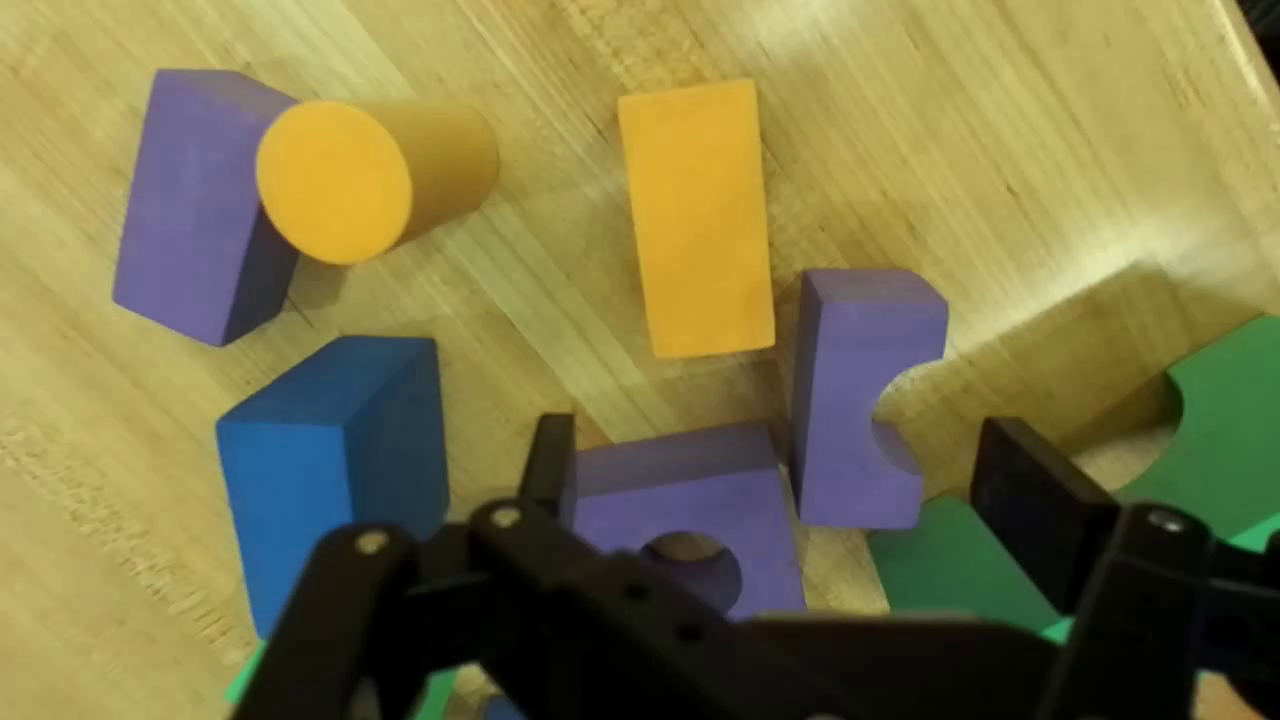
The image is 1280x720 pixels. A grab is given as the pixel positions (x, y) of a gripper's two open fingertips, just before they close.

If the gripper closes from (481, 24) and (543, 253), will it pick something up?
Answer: No

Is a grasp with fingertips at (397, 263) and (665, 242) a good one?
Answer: No

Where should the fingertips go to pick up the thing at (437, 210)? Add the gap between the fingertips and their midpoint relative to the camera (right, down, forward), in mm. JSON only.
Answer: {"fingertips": [[350, 58], [420, 278]], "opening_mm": 60, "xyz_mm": [-70, -51, 201]}

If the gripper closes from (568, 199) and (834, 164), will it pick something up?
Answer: Yes

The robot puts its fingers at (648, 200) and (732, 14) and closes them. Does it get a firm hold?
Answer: No

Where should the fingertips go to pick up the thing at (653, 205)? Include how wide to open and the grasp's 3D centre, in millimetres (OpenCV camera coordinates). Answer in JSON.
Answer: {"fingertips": [[610, 224], [795, 203]], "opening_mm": 59, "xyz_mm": [19, -47, 235]}

